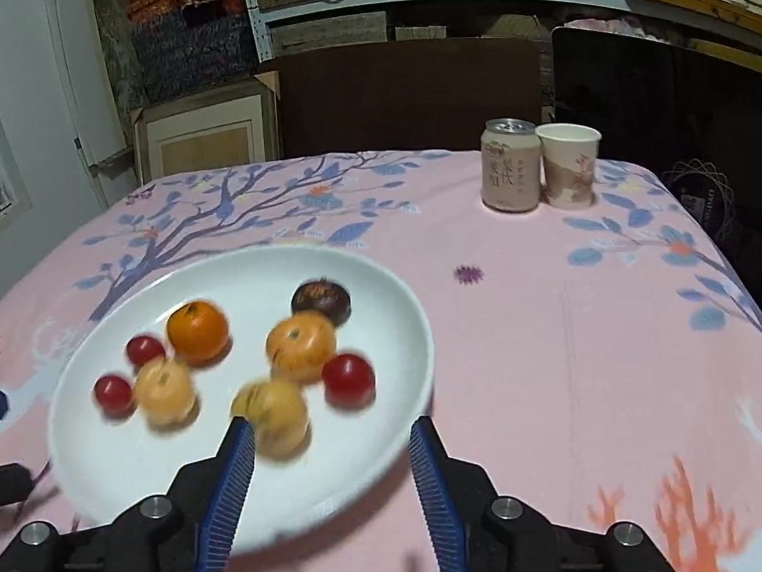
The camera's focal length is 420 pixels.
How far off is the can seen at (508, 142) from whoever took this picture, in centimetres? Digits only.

36.8

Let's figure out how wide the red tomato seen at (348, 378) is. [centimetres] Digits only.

2.9

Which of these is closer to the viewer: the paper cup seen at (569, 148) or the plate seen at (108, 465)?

plate

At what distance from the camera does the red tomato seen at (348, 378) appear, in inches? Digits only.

9.1

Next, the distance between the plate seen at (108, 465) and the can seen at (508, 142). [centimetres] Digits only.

43.6

